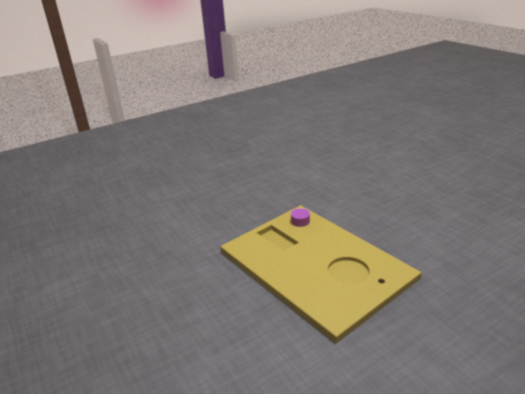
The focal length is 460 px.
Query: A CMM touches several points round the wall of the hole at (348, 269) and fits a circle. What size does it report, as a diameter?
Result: ~4cm
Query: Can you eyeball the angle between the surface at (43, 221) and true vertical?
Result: ~90°
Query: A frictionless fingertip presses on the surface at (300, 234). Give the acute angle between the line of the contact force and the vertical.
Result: ~0°
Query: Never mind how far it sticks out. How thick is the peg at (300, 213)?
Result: ~2cm
